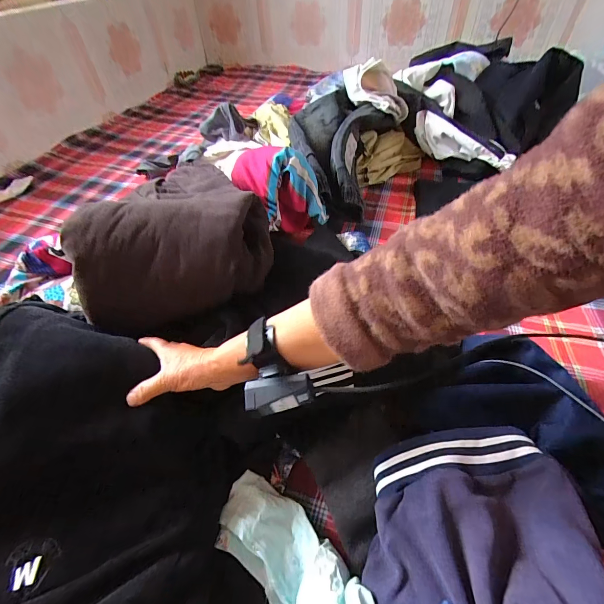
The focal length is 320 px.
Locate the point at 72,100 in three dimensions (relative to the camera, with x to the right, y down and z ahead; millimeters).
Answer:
(-888, -780, 1254)

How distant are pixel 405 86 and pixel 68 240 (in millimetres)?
1058

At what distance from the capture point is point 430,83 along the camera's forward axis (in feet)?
3.40

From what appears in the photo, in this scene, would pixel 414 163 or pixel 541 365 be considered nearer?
pixel 541 365

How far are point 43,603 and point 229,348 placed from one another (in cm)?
27.7

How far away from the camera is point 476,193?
244mm

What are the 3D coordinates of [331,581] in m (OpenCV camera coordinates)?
(0.031, 0.290, 0.336)

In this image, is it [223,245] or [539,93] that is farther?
[539,93]

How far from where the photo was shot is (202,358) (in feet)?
1.22

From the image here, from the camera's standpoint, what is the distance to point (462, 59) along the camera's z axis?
1121 millimetres

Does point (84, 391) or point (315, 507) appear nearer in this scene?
point (84, 391)

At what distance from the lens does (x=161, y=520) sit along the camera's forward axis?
0.35 metres

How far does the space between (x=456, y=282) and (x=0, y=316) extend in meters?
0.52

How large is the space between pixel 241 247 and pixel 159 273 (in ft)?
0.39

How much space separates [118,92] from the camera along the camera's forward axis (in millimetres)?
1364

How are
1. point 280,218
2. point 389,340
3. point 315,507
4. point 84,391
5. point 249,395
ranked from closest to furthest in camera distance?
point 389,340, point 249,395, point 84,391, point 315,507, point 280,218

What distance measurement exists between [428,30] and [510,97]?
69.8 cm

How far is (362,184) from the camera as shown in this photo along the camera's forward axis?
94.9 centimetres

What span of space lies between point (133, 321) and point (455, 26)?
178.9 centimetres

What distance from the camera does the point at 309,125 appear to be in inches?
37.66

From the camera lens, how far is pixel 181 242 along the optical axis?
0.44 meters

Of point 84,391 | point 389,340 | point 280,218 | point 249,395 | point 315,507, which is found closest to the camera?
point 389,340

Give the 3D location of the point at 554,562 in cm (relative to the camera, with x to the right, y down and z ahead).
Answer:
(21.8, 22.5, 28.0)
